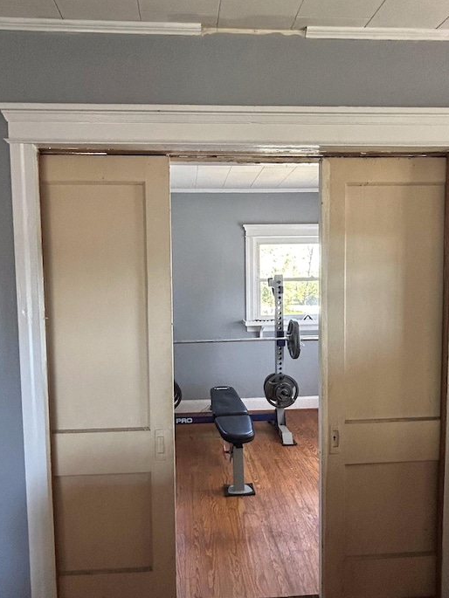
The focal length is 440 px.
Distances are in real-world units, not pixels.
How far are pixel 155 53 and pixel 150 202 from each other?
56 centimetres

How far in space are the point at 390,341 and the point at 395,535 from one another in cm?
91

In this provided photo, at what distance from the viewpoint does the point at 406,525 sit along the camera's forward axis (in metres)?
2.07

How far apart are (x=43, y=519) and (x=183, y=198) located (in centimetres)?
362

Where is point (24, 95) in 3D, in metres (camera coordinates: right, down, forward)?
(-0.77, -0.78, 1.69)

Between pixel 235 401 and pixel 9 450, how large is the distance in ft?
7.74

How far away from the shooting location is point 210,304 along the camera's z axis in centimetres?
486

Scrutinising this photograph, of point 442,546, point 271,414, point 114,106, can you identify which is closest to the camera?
point 114,106

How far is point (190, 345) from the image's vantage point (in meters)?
4.83

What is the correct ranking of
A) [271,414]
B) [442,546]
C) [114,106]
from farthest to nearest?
[271,414]
[442,546]
[114,106]

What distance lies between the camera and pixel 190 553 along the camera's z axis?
2.46 metres

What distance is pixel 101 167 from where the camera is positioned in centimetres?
185

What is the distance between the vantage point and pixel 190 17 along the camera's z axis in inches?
65.9

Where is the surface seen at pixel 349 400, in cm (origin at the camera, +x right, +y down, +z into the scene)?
(57, 46, 203)

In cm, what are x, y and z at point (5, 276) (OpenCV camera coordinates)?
(-87, -9, 172)

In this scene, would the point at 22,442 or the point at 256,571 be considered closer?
the point at 22,442

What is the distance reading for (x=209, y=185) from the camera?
454cm

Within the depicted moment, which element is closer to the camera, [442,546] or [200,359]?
[442,546]

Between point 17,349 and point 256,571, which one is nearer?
point 17,349

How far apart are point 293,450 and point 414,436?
2152mm

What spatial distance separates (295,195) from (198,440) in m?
2.78

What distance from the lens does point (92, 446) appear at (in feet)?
6.18

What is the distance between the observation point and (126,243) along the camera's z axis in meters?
1.88
